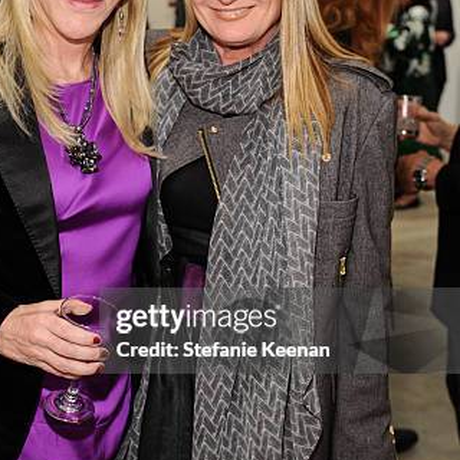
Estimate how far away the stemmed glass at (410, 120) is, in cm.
311.9
